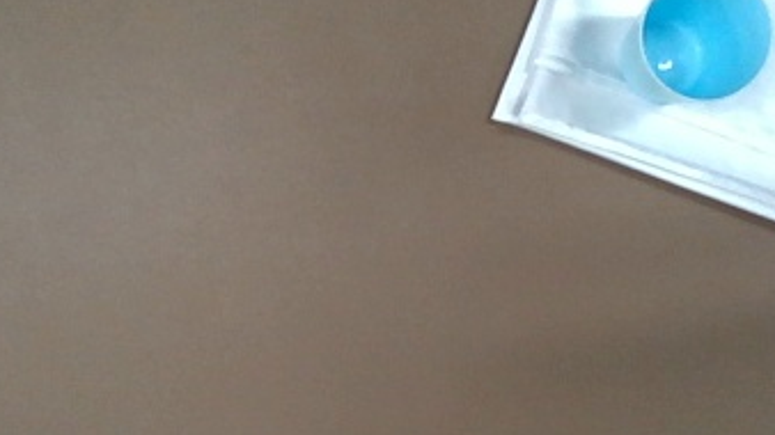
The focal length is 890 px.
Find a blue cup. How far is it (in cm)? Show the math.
Location: (705, 30)
Endpoints: (633, 34), (771, 34)
Size in the image = 771 - 633 = 138 px
Real size ≈ 8.0 cm
Distance from the camera = focal length * real size / size in the image = 890 * 8.0 / 138 = 51.6 cm
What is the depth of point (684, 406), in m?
0.60
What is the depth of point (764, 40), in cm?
52.1
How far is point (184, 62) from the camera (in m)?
0.59
